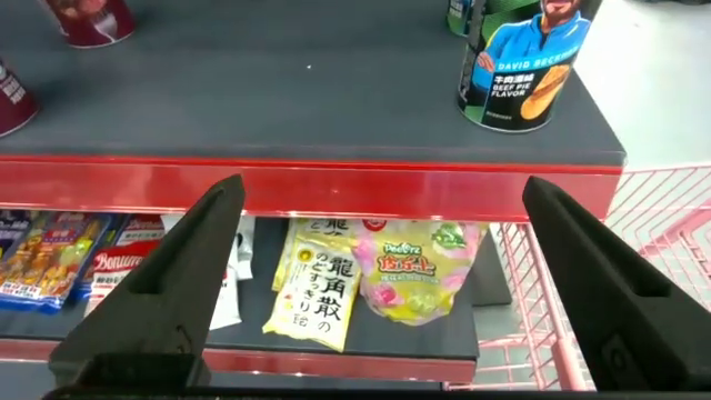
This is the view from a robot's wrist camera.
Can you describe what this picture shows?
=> A black two-fingered gripper is in front of red-edged store shelves, with cans on the upper shelf, bagged snacks and sweets on the lower one, and a pink shopping cart or basket to the right.
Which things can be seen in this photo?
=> There are two dark gripper fingers, grey shelves with red edges, several cans, colorful packets and a pink wire cart or basket.
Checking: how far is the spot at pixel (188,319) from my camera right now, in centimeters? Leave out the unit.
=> 8.2
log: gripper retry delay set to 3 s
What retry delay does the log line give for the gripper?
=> The log line gives a gripper retry delay of 3 s.
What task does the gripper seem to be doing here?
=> It seems to be reaching toward the packets on the lower shelf, perhaps to pick one up or put one back.
